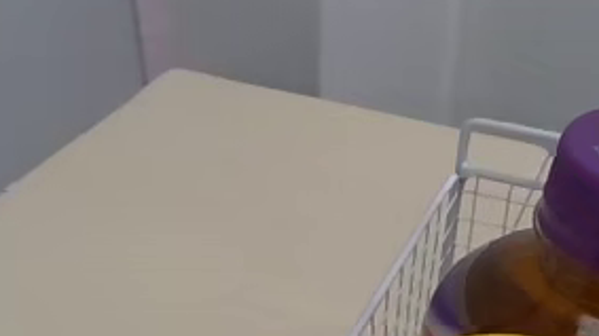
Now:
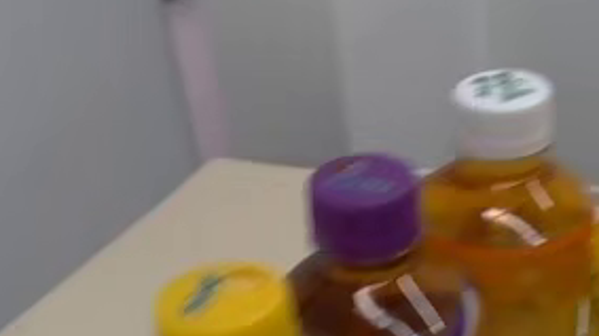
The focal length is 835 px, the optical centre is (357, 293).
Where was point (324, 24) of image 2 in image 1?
out of view
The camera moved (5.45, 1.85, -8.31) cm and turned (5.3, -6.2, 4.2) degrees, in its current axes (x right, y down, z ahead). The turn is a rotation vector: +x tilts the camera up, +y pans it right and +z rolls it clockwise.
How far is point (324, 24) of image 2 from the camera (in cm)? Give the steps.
In image 1: out of view, so can't triangulate
Depth: about 86.7 cm
